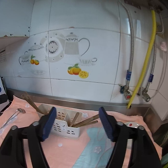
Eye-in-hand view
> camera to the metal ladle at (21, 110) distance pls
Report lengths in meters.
Roughly 0.38 meters from the viewpoint.
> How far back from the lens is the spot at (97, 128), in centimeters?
I'd say 38 centimeters.
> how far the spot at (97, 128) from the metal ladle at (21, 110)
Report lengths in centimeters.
It's about 49 centimeters.
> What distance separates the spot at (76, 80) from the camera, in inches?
Somewhere near 15 inches.
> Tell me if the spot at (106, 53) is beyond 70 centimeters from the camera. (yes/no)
No
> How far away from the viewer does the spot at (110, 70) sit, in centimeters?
About 35 centimeters.
